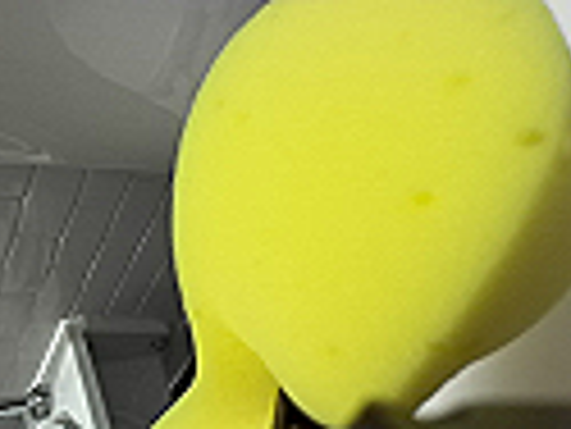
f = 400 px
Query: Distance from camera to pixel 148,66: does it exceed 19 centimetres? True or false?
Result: true
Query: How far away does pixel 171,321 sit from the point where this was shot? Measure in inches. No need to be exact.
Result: around 42 inches
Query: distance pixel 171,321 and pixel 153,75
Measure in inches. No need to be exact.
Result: around 31 inches
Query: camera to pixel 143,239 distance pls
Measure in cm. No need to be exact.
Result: around 84 centimetres
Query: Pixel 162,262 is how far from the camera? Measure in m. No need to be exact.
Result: around 0.91 metres
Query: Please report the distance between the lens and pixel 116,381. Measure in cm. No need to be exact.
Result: around 97 centimetres
